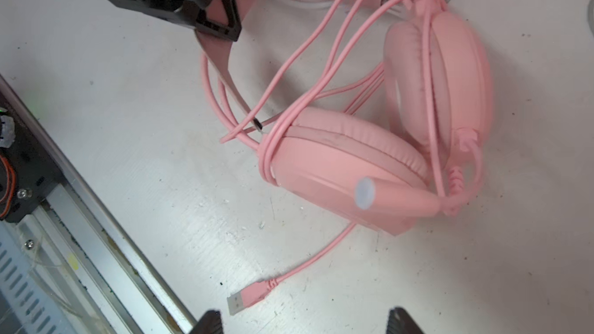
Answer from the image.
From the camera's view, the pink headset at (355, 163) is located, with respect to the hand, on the right.
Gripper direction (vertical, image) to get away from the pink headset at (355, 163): down.
